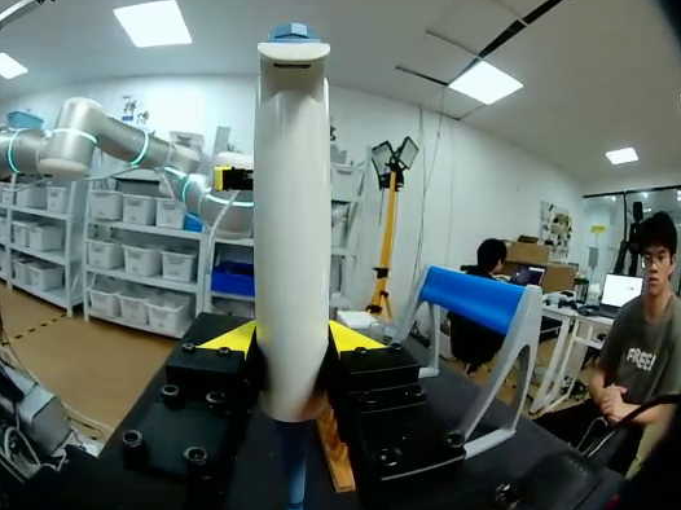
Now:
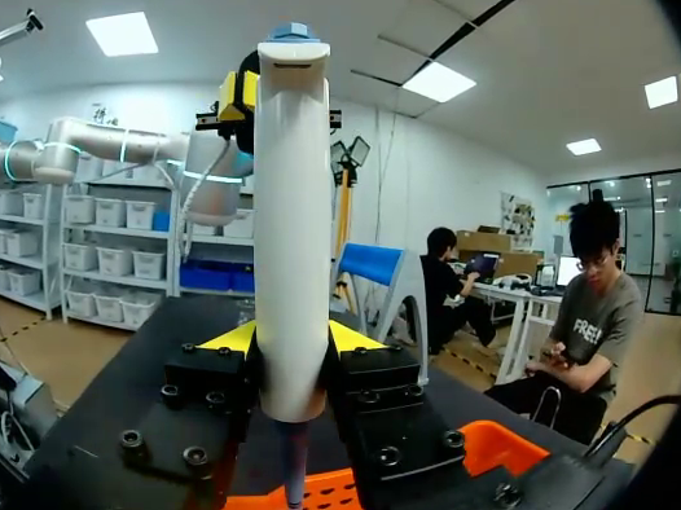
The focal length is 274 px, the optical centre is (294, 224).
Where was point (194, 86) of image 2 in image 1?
[232, 79]
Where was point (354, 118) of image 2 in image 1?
[396, 118]
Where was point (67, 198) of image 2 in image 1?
[93, 193]
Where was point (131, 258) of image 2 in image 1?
[159, 258]
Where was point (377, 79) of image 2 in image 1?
[423, 77]
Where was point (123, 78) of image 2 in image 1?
[155, 70]
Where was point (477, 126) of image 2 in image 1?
[520, 130]
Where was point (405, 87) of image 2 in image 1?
[452, 87]
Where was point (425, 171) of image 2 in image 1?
[469, 176]
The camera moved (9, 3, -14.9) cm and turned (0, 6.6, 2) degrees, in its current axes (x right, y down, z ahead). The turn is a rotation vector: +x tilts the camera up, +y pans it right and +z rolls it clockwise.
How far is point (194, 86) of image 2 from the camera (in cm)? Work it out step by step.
Same point in image 1: (232, 79)
Lens distortion: too large to triangulate
Depth by eye ≈ 259.4 cm
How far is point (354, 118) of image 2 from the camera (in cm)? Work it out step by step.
Same point in image 1: (396, 118)
Lens distortion: too large to triangulate
Depth by eye ≈ 295.9 cm
